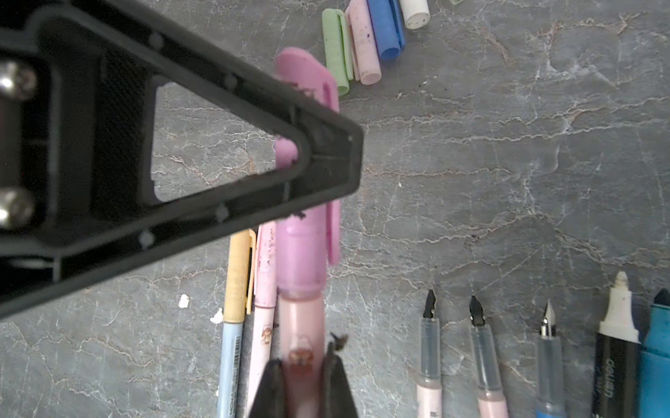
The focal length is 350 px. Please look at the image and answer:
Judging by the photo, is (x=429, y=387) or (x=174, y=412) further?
(x=174, y=412)

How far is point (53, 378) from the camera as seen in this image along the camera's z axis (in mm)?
261

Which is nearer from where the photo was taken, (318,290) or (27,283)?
(27,283)

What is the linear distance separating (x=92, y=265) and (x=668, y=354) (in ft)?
0.702

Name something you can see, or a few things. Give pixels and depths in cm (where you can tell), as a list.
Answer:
- pink pen (300,323)
- desk (548,151): 19.8 cm

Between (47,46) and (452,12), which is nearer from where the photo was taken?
(47,46)

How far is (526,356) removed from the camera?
0.620 ft

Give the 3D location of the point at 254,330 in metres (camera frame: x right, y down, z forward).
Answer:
(-0.049, 0.067, 0.212)

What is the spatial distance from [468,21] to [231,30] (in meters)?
0.171

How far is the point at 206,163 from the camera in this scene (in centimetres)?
25.3

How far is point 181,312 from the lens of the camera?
0.240m

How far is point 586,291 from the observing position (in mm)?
186

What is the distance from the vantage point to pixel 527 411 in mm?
186

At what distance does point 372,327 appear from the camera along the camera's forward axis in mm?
207

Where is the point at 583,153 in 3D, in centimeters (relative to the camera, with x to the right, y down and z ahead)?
(12.5, -2.7, 19.3)

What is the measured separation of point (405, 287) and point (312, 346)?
0.124m

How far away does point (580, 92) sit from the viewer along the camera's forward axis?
0.198 meters

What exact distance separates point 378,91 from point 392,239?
88 mm
